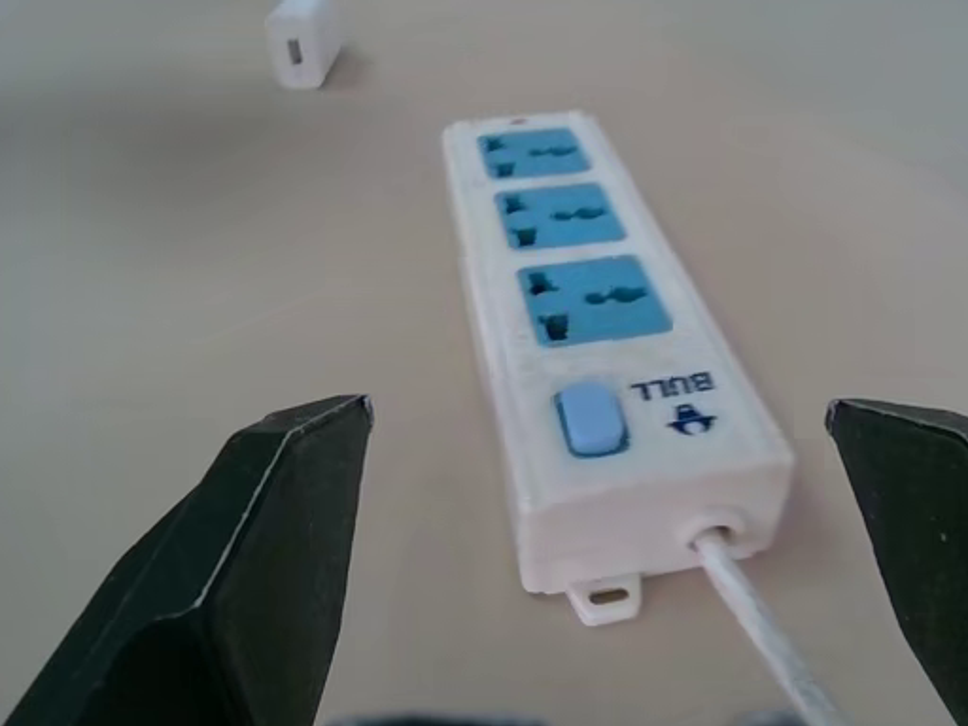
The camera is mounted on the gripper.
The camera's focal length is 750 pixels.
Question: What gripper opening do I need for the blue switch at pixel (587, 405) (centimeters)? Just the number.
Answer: 1.2

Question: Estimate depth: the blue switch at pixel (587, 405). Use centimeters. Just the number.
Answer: 15.1

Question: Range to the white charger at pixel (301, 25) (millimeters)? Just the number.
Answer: 356

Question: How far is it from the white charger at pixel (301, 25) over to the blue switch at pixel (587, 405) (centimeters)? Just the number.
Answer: 29.2

